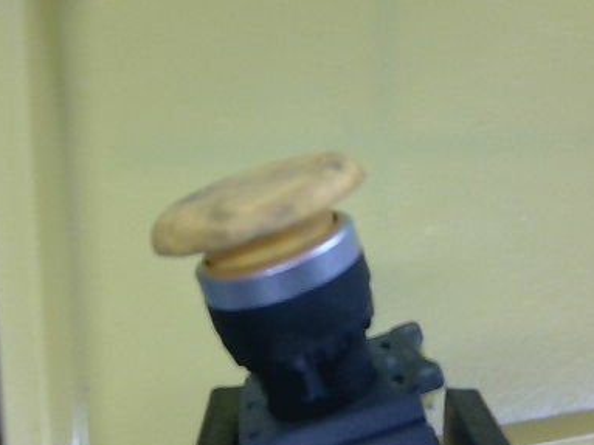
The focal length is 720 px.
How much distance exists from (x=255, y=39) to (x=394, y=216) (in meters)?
0.09

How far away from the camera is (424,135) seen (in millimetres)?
272

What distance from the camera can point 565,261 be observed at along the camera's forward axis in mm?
306

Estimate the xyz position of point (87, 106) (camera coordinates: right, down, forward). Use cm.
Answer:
(-7.1, -3.9, 24.0)

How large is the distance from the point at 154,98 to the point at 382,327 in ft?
0.42

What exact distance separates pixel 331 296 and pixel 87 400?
17.2 cm

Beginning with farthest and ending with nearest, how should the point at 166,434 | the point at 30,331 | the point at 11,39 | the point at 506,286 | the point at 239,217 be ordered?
the point at 506,286
the point at 166,434
the point at 30,331
the point at 11,39
the point at 239,217

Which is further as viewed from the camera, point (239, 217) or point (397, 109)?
point (397, 109)

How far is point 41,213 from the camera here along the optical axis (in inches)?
9.25

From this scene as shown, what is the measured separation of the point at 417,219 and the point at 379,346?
141 mm

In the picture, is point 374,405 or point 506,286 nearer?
point 374,405

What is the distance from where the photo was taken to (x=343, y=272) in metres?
0.13

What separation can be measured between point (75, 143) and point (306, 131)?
0.08 meters

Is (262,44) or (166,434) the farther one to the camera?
(166,434)

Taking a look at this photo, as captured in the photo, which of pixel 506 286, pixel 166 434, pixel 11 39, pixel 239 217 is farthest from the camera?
pixel 506 286

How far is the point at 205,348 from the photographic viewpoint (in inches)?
10.78

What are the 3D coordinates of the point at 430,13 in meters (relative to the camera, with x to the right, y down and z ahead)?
(0.049, -0.077, 0.260)

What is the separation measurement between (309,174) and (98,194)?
14.1cm

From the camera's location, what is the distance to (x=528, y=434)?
1.064 ft

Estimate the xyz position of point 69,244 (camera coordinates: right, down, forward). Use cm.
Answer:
(-7.9, 0.7, 25.1)

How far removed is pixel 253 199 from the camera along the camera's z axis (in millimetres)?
124

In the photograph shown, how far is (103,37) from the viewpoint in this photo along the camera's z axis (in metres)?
0.23

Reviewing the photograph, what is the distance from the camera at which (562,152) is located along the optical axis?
29.1cm
